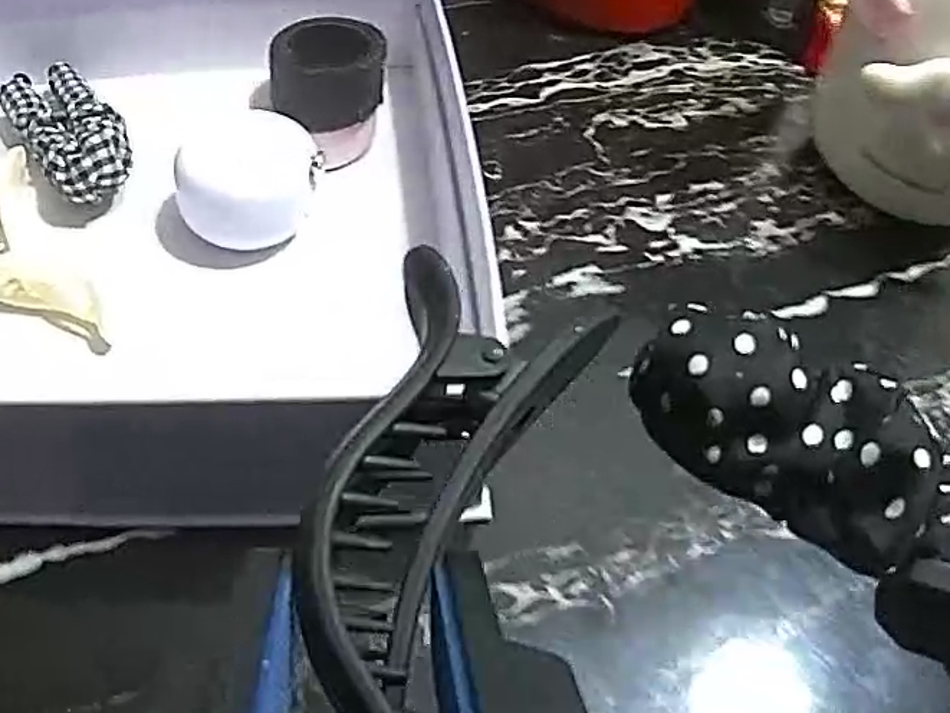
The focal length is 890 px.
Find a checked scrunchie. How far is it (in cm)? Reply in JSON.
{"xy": [71, 131], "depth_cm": 32.4}
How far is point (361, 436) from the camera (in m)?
0.142
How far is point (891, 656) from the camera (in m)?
0.213
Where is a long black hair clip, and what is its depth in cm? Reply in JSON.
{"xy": [394, 569], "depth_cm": 12.6}
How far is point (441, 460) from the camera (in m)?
0.142
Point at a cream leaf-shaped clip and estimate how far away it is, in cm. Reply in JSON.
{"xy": [35, 275], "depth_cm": 28.1}
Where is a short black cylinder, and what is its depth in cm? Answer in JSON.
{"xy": [329, 66], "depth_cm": 30.0}
